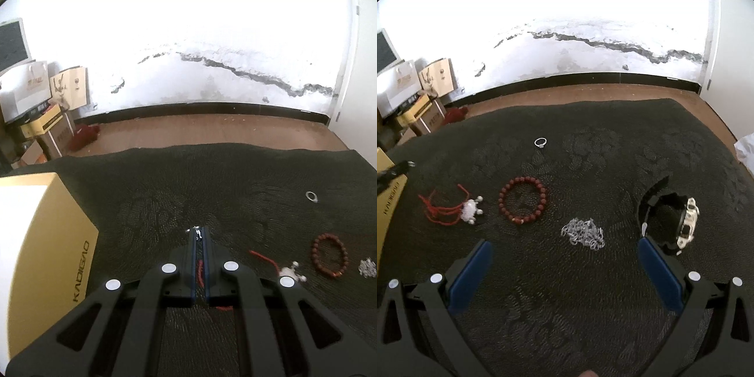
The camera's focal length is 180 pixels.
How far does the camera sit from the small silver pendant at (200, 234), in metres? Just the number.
0.113
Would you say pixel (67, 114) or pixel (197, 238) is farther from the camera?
pixel (67, 114)
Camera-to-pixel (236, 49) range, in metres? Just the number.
0.990
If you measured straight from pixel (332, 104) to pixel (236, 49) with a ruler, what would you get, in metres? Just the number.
1.105
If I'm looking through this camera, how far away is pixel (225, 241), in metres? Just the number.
0.204
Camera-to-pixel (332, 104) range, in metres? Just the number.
1.175
